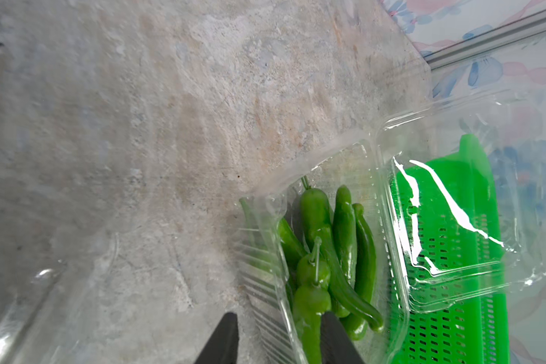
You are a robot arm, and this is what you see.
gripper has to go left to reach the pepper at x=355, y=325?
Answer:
nope
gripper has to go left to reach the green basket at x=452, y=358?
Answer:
nope
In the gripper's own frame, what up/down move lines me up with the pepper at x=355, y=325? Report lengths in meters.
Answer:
down by 0.077 meters
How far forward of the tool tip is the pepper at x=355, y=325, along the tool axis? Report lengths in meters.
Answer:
roughly 0.051 meters
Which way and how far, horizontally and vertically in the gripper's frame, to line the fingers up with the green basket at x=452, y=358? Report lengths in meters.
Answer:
right by 0.172 meters, then down by 0.179 meters
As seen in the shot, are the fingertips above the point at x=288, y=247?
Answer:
nope
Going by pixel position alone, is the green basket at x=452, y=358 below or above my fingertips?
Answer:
below
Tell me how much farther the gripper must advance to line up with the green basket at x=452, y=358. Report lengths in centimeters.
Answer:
roughly 8.8 centimeters
